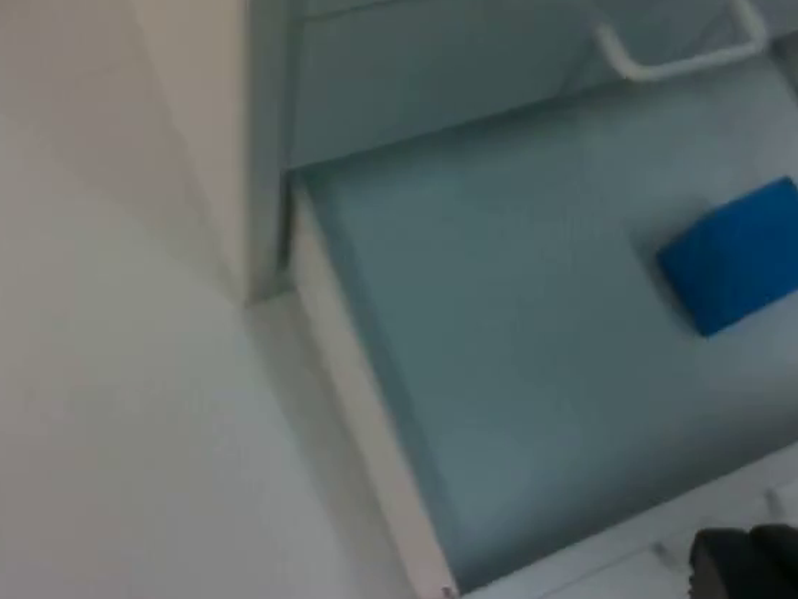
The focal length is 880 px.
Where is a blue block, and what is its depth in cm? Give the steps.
Position in the image: (749, 253)
Edge pixels: (721, 207), (771, 302)
Apparent span = √((771 − 721)² + (302 − 207)²) = 107 px
True span ≈ 5.1 cm
Distance from the camera = focal length × true span / apparent span = 880 × 5.1 / 107 = 41.9 cm
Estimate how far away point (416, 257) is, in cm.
44.2
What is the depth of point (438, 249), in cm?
44.7
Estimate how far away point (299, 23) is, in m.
0.263
